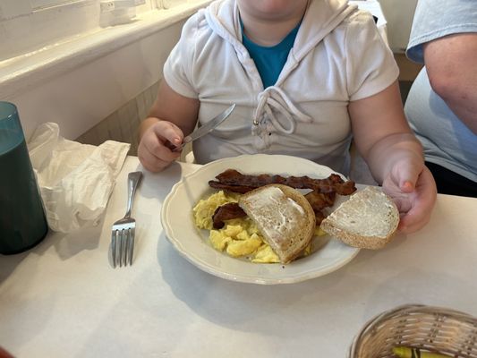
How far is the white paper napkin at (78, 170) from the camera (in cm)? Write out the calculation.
Opposite edges: (56, 123), (56, 231)
True size ≈ 17.8 cm
Apparent size = 231 - 123 = 108 px
Focal length ≈ 400 px
Depth = focal length · true size / apparent size = 400 · 17.8 / 108 = 65.9 cm
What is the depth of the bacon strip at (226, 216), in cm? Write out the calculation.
Opposite edges: (212, 228), (245, 212)
True size ≈ 5.0 cm
Apparent size = √((245 - 212)² + (228 - 212)²) = 37 px
Depth = focal length · true size / apparent size = 400 · 5.0 / 37 = 54.1 cm
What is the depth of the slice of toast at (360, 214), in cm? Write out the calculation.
Opposite edges: (343, 243), (390, 197)
True size ≈ 8.5 cm
Apparent size = √((390 - 343)² + (243 - 197)²) = 66 px
Depth = focal length · true size / apparent size = 400 · 8.5 / 66 = 51.5 cm
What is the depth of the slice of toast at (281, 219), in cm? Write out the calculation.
Opposite edges: (252, 190), (299, 255)
True size ≈ 10.5 cm
Apparent size = √((299 - 252)² + (255 - 190)²) = 80 px
Depth = focal length · true size / apparent size = 400 · 10.5 / 80 = 52.5 cm
